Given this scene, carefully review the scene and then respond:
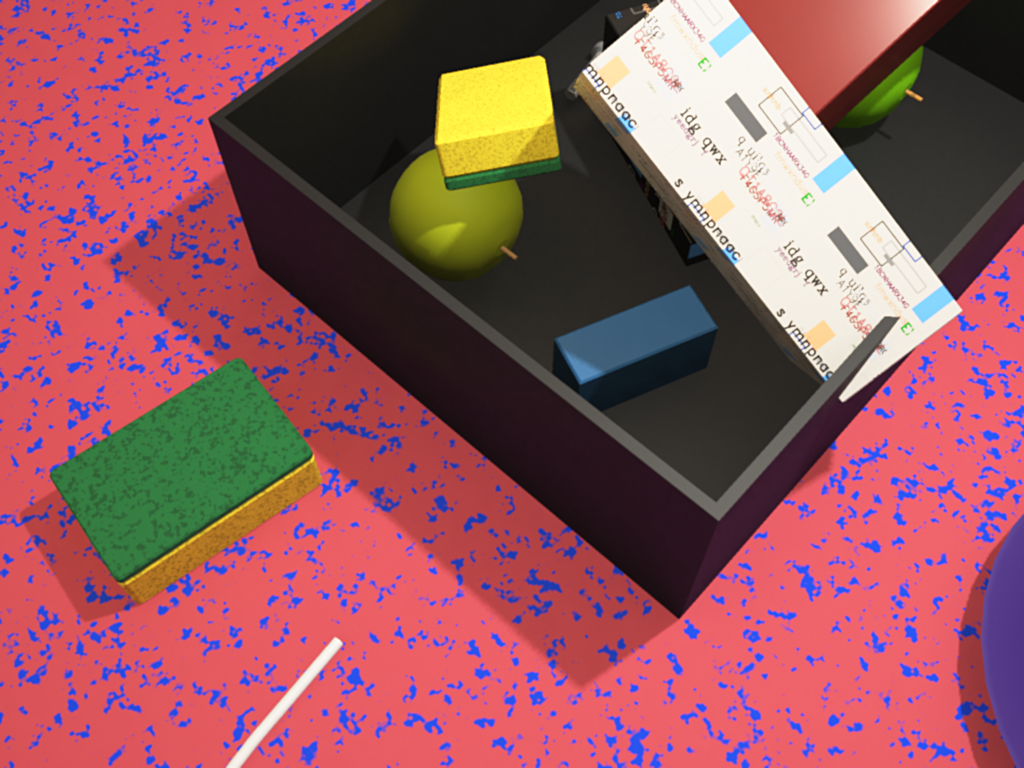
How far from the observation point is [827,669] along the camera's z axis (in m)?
0.52

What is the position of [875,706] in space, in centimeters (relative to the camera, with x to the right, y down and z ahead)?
(16.5, 14.6, 51.3)

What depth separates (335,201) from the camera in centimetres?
64.2

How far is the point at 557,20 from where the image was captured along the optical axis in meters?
0.71

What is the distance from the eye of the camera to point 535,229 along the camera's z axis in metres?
0.64

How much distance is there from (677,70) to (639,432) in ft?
0.64

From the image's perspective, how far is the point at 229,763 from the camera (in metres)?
0.50

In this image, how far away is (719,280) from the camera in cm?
62.5

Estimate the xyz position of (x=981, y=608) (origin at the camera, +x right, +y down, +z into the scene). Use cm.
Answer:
(22.2, 10.6, 53.5)

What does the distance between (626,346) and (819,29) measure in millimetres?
177

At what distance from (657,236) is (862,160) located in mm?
136

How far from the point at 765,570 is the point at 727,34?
25.0cm

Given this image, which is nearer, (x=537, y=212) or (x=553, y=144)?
(x=553, y=144)

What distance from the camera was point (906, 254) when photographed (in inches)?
18.44

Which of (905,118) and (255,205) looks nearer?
(255,205)

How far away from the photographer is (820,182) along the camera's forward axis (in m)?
0.46

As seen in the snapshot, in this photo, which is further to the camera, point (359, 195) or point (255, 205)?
point (359, 195)

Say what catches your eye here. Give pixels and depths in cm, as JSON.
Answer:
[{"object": "box", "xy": [764, 188], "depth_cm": 46.4}, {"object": "sponge", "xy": [496, 124], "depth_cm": 53.0}]
